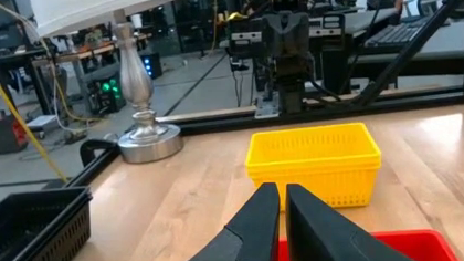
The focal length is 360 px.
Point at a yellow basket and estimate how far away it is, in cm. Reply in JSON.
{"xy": [333, 158], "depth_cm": 40.6}
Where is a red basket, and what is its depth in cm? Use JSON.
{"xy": [421, 243], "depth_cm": 25.5}
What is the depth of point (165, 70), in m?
5.31
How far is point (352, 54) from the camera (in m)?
1.01
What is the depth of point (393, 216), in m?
0.40
